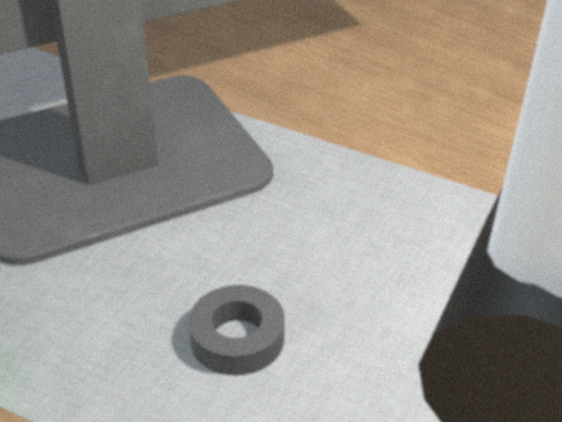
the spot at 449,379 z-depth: 14.3 inches
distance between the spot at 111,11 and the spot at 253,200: 6.9 inches
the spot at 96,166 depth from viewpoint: 27.7 inches
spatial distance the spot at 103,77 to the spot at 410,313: 10.6 inches
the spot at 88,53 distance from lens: 25.3 inches
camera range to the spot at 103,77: 26.0 inches
